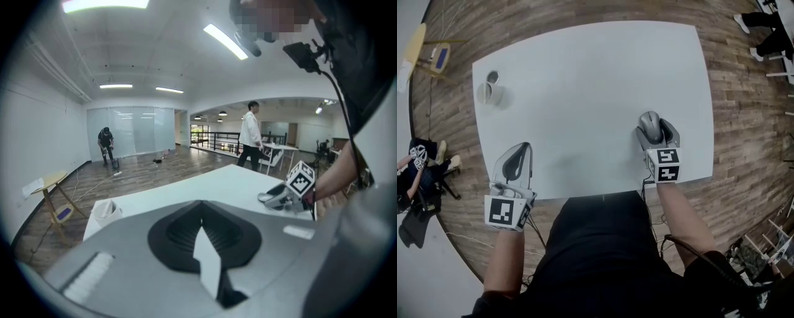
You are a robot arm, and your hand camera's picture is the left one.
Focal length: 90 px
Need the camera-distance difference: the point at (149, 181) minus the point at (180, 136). My estimate is -3.82 metres.
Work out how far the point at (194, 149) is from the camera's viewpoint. Estimated at 4.75 metres.
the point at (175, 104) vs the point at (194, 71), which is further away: Farther: the point at (175, 104)
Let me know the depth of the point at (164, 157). 3.32 metres.
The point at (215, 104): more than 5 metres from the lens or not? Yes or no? No
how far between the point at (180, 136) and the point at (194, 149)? My estimate is 1.51 metres.
